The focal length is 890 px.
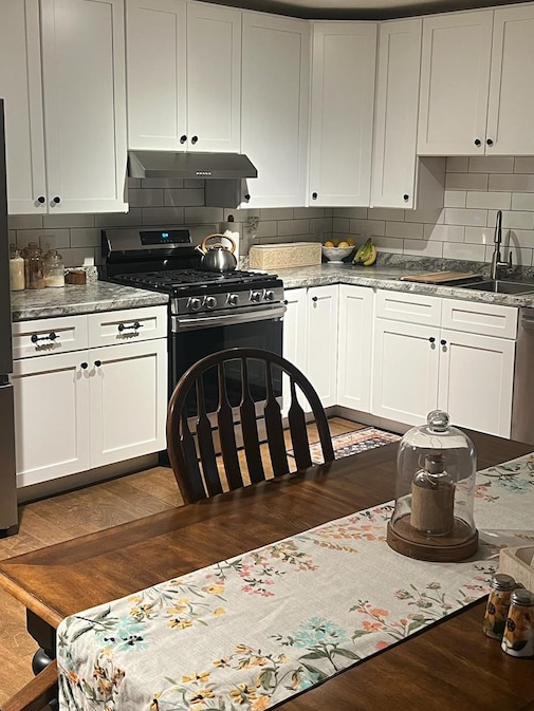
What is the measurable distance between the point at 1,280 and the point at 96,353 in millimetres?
712

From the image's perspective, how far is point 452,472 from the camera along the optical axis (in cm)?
171

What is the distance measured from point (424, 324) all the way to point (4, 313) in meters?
2.28

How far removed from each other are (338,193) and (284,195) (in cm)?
36

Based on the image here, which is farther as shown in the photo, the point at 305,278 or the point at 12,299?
the point at 305,278

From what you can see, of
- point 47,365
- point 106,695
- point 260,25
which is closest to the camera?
point 106,695

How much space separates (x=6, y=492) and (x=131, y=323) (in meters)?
0.97

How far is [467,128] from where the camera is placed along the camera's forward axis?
481 cm

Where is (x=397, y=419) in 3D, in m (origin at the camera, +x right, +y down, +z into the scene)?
(0.75, 0.37, 5.09)

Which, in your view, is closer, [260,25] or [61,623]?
[61,623]

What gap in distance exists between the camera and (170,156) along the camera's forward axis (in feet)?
15.0

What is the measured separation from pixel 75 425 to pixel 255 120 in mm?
2033

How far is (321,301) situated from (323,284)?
10cm

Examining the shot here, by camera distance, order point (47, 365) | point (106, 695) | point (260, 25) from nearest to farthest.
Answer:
point (106, 695) < point (47, 365) < point (260, 25)

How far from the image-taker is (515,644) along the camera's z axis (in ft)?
4.47

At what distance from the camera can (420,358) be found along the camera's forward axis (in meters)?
4.86

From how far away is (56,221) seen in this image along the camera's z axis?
453 centimetres

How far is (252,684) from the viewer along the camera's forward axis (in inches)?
50.0

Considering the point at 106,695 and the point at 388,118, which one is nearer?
the point at 106,695

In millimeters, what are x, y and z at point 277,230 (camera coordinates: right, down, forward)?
(67, -792, 5628)

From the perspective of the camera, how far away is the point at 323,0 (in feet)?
16.3

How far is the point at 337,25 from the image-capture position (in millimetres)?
5126

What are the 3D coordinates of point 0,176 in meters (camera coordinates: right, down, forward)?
(-1.02, -0.68, 3.41)
